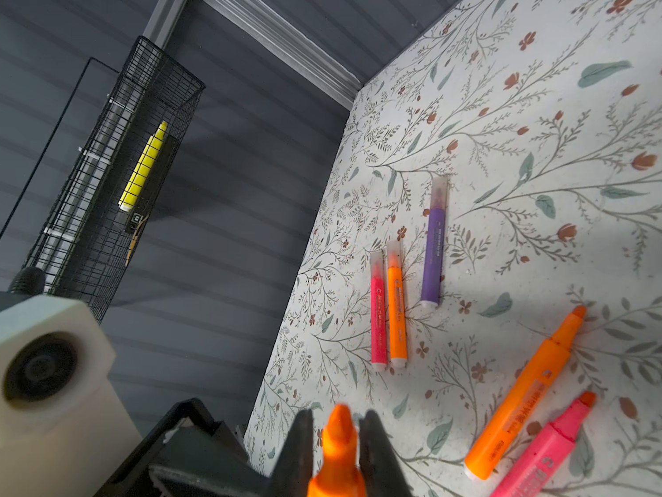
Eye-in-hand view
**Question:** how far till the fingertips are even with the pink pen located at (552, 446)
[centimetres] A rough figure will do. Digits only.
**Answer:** 4

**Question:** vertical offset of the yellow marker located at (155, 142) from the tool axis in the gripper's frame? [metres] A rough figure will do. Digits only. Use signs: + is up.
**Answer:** 0.04

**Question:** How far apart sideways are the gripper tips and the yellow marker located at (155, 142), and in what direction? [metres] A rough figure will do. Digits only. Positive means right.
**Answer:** -0.25

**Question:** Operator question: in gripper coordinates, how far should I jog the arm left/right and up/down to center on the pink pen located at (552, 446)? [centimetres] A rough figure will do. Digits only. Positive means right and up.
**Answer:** (11, -7)

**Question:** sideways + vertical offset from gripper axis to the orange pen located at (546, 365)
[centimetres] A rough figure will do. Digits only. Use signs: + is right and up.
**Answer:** (12, -4)

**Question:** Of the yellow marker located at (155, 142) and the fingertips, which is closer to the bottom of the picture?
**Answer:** the fingertips

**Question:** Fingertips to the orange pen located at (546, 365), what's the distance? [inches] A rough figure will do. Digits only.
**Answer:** 6

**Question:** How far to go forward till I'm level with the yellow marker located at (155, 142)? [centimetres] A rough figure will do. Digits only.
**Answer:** 35

